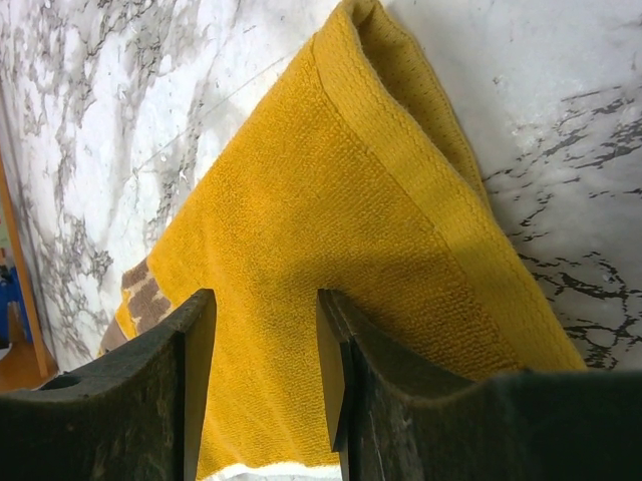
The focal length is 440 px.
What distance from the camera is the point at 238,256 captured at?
0.17 metres

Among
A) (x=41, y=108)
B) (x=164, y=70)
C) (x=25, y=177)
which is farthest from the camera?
(x=25, y=177)

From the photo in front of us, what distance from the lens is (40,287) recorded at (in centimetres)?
58.7

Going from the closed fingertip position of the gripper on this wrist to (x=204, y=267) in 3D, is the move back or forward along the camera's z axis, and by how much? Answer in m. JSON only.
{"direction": "forward", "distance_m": 0.043}

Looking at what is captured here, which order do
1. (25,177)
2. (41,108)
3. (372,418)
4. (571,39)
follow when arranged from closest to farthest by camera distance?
(372,418), (571,39), (41,108), (25,177)

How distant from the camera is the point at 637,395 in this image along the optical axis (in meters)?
0.04

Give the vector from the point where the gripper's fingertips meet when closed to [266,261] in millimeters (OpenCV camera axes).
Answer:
(-2, -12, 10)

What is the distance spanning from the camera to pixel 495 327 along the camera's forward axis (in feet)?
0.35

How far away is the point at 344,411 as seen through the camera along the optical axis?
97 millimetres

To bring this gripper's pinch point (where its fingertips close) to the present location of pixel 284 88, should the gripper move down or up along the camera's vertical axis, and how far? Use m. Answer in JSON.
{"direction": "up", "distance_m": 0.065}

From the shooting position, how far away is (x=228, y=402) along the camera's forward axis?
0.20 meters

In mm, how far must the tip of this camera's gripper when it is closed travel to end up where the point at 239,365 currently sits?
57

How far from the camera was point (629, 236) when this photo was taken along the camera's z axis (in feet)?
0.29

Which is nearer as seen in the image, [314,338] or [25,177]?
[314,338]

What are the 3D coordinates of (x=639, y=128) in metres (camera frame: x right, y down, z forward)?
(0.058, -0.021, 0.084)

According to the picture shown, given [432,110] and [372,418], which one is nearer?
[372,418]

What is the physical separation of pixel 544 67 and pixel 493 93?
1.1 centimetres

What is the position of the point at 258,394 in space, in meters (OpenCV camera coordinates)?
(-0.027, 0.066, 0.184)

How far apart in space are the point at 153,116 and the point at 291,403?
154mm

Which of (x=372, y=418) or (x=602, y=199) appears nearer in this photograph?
(x=372, y=418)

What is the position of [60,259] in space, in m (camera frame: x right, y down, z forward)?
(-0.285, 0.020, 0.452)

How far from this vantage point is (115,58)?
23.0 cm

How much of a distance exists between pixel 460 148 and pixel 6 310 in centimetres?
73.5

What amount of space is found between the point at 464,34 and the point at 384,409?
0.278ft

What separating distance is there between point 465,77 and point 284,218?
69 mm

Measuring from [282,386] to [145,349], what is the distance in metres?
0.09

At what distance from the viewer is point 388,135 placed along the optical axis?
0.366 feet
